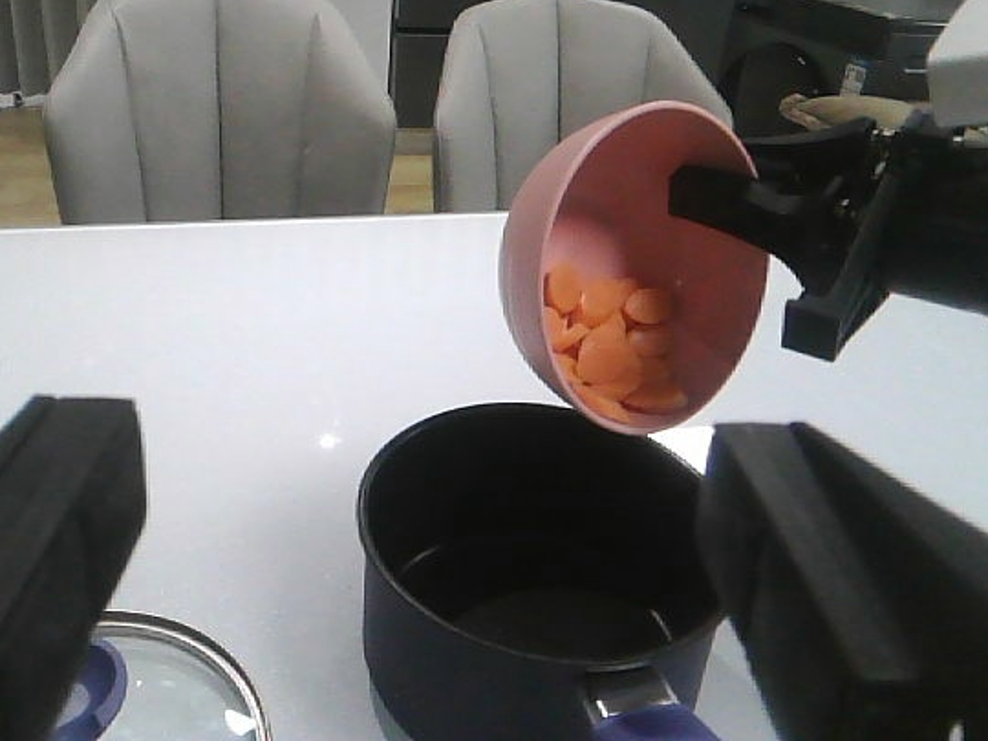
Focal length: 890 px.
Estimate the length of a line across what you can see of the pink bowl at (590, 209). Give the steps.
Actual size ≈ 12.7 cm
Edge pixels: (608, 115), (659, 429)
Size in pixels = √((659 - 608)² + (429 - 115)²) = 318 px
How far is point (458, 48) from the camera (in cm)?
135.1
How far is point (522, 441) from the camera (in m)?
0.483
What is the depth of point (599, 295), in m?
0.400
